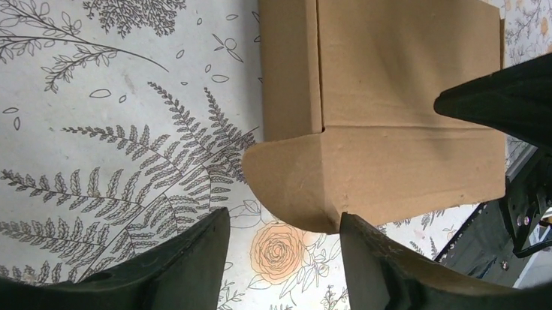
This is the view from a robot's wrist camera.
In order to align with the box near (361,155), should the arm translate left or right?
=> right
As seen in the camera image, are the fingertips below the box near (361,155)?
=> yes
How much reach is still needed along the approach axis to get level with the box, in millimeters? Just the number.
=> 32
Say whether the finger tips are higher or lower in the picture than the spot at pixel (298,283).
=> higher
